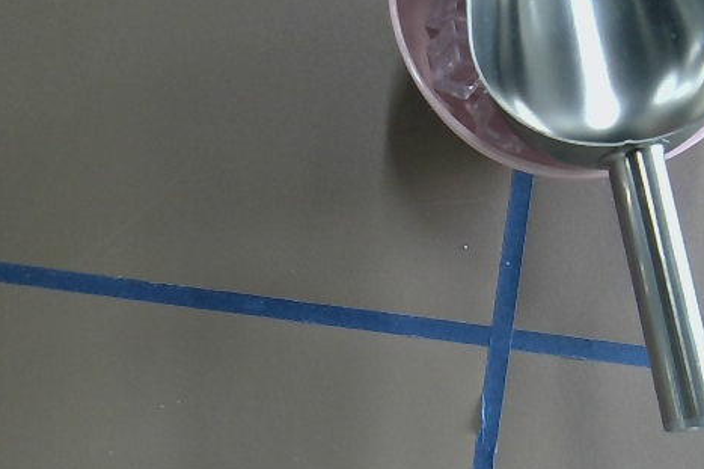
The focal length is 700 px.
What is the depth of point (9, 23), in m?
0.343
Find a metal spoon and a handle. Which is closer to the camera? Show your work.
Metal spoon: pixel (608, 55), depth: about 25.5 cm
Handle: pixel (682, 367), depth: about 22.2 cm
Compare the depths: 22.2 < 25.5
Closer: handle
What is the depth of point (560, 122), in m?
0.247
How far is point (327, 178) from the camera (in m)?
0.338
